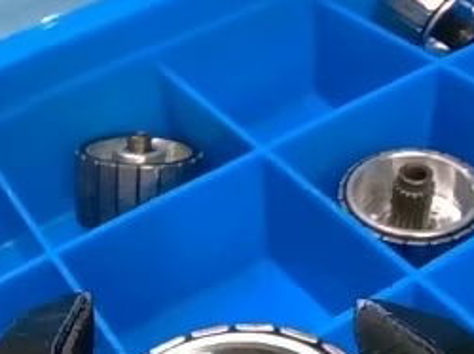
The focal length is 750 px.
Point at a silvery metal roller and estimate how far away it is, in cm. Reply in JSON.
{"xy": [126, 171], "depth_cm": 18.4}
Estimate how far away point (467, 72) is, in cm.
19.5
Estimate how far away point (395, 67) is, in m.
0.203
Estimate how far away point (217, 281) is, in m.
0.185
